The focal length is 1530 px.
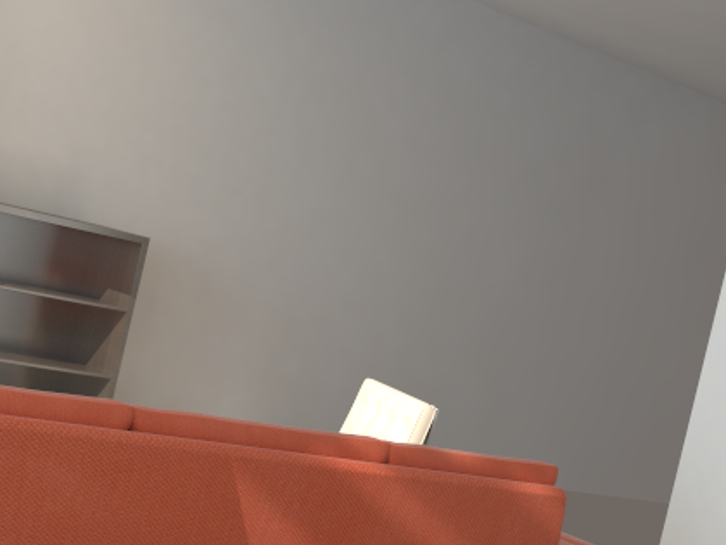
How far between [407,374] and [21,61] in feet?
11.3

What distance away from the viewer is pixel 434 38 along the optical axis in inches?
393

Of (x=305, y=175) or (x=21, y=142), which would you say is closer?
(x=21, y=142)

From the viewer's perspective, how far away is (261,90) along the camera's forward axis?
922 cm

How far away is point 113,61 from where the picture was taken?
859 centimetres

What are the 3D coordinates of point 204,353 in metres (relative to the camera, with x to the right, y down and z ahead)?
(-0.95, 0.49, 9.25)

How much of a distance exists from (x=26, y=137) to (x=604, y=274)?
4.72 metres

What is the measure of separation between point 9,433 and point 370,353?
6.94m

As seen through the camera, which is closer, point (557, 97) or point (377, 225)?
point (377, 225)

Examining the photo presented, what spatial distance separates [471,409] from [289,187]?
2262 millimetres

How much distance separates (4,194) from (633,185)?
196 inches

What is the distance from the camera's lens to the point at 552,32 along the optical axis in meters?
10.6

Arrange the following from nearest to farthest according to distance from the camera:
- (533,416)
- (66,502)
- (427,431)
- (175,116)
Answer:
(66,502)
(427,431)
(175,116)
(533,416)

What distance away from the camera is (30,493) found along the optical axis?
3.23 metres

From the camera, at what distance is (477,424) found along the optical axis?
10.7 m

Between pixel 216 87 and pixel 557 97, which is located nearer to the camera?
pixel 216 87

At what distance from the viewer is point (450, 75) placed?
33.2 feet

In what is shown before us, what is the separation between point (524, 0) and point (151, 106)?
254cm

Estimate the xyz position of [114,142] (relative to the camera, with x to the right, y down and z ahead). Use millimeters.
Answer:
(-1395, -728, 8670)

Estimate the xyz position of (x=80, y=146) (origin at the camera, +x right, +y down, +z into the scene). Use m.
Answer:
(-1.57, -0.70, 8.54)

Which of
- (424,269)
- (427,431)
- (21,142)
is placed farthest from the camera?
(424,269)

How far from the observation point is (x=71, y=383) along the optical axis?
8.40m

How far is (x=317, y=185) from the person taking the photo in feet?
31.4
